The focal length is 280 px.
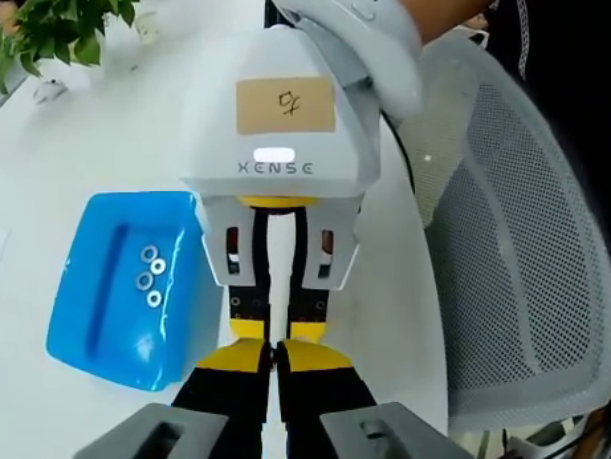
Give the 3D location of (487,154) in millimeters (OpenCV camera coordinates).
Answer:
(208, -79, 261)

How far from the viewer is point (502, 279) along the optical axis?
212 mm

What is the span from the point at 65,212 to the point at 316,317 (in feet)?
1.131

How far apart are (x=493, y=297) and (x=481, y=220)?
0.085 metres

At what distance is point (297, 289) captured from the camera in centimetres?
15.4

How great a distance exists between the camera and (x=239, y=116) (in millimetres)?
67

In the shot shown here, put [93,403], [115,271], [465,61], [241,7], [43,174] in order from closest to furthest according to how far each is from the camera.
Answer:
[93,403] < [115,271] < [465,61] < [43,174] < [241,7]

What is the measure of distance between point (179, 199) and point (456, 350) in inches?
11.82

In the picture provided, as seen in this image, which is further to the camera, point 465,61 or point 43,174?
point 43,174

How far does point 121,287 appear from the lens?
8.96 inches

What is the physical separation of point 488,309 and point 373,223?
0.148 m

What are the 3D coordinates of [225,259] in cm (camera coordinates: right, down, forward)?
(-4.3, 1.7, 14.8)

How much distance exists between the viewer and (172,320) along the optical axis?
18.5 centimetres

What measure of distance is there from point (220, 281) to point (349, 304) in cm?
12.8

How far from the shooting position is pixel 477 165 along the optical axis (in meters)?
0.274

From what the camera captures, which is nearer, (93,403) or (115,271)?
(93,403)

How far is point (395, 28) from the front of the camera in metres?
0.061

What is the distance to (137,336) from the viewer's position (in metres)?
0.206

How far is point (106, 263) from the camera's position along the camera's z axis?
0.235 metres

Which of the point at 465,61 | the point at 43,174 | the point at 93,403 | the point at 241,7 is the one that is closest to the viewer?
the point at 93,403

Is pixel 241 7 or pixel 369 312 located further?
pixel 241 7

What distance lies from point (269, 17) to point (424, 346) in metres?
0.260

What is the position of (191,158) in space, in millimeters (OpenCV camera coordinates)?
(-31, -19, 71)
